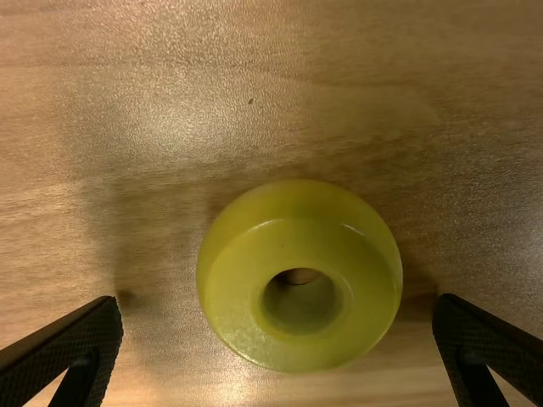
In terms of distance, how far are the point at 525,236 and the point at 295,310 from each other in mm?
64

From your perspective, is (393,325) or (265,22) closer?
(265,22)

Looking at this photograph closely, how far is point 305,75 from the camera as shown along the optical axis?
2.89 inches

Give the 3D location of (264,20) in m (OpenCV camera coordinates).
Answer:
(-0.002, -0.038, 0.069)

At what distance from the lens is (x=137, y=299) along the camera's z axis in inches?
3.87

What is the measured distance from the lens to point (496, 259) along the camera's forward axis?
90 mm

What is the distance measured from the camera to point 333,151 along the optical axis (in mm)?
80

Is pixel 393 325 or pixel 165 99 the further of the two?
pixel 393 325

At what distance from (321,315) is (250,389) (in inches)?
2.12

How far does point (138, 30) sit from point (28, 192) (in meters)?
0.052

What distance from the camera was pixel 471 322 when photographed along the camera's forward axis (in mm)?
69

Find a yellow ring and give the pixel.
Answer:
(299, 244)

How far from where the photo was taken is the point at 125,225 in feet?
0.291

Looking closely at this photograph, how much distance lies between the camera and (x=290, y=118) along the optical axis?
3.03 inches

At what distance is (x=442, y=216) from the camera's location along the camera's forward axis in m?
0.086

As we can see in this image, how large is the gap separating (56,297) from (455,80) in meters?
0.122

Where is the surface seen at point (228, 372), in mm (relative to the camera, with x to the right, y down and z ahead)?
(-15, 56, 109)
